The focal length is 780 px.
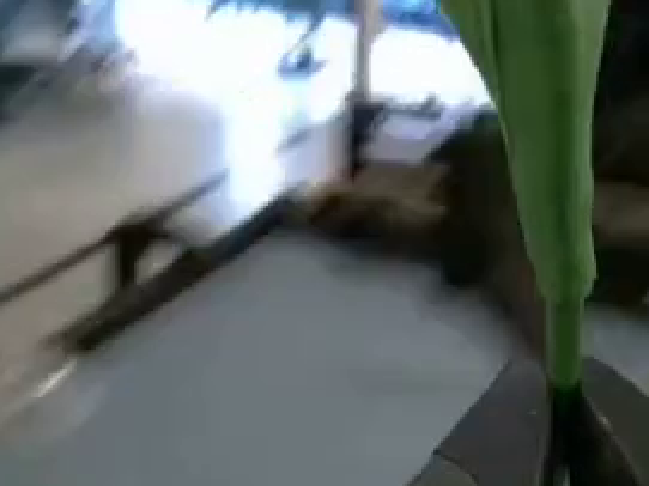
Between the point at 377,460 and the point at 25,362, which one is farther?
the point at 25,362

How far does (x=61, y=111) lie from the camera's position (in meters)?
4.03

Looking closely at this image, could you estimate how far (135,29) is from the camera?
480.0 centimetres

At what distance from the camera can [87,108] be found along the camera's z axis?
13.432ft

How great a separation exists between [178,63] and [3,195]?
6.166 feet

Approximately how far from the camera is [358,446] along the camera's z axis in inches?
21.16

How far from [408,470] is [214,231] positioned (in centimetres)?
37.0

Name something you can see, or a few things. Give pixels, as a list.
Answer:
- broad leaf narrows (554, 355)

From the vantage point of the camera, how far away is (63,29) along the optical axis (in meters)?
4.40

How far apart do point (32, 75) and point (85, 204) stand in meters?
1.54

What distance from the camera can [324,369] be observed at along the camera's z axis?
0.62 metres

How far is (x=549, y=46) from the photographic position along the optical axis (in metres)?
0.08

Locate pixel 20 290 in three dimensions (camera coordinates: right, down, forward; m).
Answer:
(-0.859, 0.142, 2.478)

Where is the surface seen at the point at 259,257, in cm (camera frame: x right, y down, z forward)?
(-5.9, 1.5, 80.2)

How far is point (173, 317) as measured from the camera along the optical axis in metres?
0.70

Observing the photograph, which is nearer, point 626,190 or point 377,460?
point 626,190

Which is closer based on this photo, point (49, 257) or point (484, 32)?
point (484, 32)

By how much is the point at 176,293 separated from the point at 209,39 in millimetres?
4211
